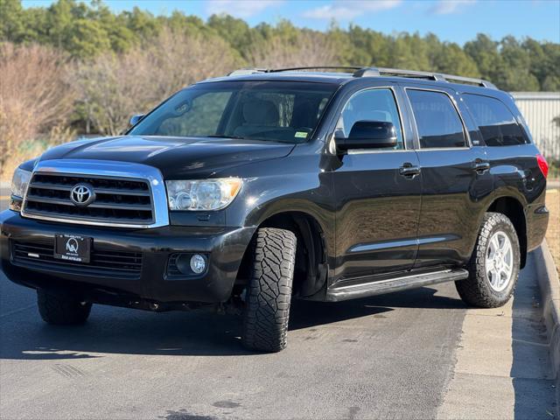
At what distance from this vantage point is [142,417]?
4.77 meters

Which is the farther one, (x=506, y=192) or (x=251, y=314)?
(x=506, y=192)

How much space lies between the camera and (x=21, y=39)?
73.8m

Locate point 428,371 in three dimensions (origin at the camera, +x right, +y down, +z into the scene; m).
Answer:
(0.95, 1.04, 5.86)

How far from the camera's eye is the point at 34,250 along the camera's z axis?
607 centimetres

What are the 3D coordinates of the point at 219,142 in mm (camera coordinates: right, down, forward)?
(-425, -473, 6375)

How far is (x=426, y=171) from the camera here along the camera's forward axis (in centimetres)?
719

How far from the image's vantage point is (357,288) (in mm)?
6695

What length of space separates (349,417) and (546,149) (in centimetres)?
3861

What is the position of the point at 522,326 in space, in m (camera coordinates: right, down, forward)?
(1.98, 0.95, 7.46)

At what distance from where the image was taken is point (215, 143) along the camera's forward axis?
248 inches

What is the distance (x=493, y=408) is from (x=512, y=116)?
419 cm

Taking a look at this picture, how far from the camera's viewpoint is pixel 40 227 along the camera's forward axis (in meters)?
5.97

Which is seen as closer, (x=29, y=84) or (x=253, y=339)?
(x=253, y=339)

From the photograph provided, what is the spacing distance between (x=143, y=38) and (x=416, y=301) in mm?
59981

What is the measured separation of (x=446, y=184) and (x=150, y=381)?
312 centimetres

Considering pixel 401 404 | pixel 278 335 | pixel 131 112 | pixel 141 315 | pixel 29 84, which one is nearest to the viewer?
pixel 401 404

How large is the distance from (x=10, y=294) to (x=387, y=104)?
378 cm

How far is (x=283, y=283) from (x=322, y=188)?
2.57 feet

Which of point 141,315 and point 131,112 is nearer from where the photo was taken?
point 141,315

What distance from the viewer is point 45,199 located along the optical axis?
6.02m

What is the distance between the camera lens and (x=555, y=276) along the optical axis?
8.55m

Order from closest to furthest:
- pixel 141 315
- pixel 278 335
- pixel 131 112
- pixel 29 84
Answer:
1. pixel 278 335
2. pixel 141 315
3. pixel 29 84
4. pixel 131 112
